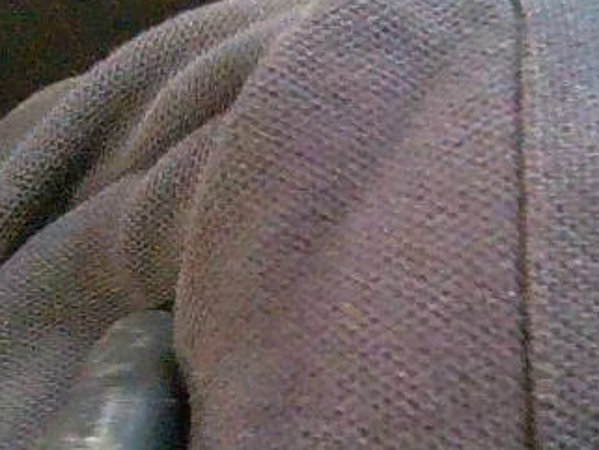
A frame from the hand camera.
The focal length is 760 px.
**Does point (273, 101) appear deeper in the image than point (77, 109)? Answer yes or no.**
no

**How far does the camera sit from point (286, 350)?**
6.7 centimeters

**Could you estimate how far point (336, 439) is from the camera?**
6.1 centimeters

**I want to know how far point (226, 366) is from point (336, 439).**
1.6 centimeters

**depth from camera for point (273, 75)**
7.6 centimeters

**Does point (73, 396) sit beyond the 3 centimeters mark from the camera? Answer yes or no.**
yes

